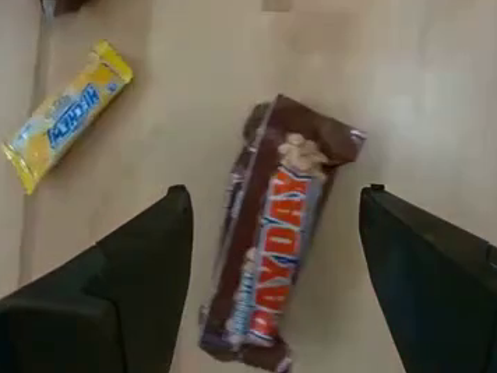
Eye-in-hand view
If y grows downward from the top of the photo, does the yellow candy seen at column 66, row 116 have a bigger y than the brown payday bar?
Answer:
no
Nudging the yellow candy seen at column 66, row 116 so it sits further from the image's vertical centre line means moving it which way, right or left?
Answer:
left
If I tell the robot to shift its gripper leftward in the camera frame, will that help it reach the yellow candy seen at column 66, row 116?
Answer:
yes
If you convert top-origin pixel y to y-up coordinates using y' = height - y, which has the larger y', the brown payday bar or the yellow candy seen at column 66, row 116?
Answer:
the yellow candy
